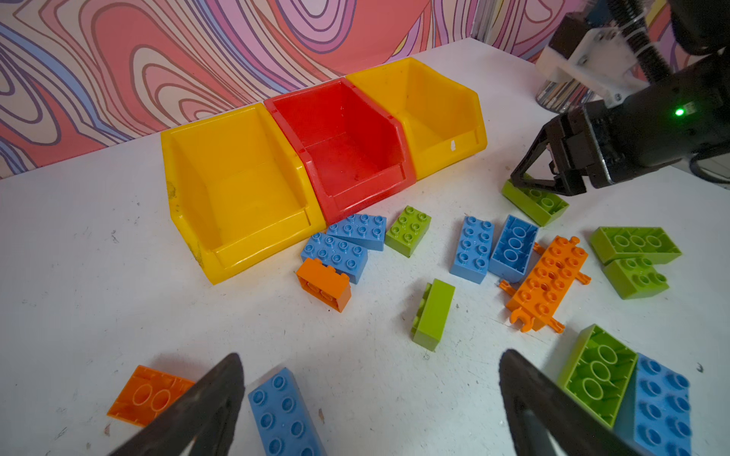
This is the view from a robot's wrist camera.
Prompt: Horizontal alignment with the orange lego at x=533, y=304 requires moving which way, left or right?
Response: right

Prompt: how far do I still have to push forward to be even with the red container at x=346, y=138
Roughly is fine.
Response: Around 36 cm forward.

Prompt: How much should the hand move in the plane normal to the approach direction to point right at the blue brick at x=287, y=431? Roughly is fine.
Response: The in-plane displacement from the gripper axis to the blue brick at x=287, y=431 amounts to 6 cm left and 12 cm down.

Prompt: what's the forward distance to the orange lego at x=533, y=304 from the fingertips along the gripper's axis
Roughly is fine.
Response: Roughly 11 cm ahead of the tips.

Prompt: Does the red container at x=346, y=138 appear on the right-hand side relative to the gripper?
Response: no

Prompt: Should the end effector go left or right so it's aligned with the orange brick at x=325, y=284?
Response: Left, as far as I can tell.

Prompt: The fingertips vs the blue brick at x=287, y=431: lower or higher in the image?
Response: The fingertips are higher in the image.

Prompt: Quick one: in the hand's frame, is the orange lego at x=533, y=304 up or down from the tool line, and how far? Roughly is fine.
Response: For the arm to point straight at the orange lego at x=533, y=304, its up/down shift in the gripper's frame is 8 cm down.

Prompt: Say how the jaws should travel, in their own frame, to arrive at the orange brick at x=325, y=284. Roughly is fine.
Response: Go 4 cm left, 6 cm down and 12 cm forward.

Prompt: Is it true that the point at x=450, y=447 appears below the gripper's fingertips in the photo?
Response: Yes.

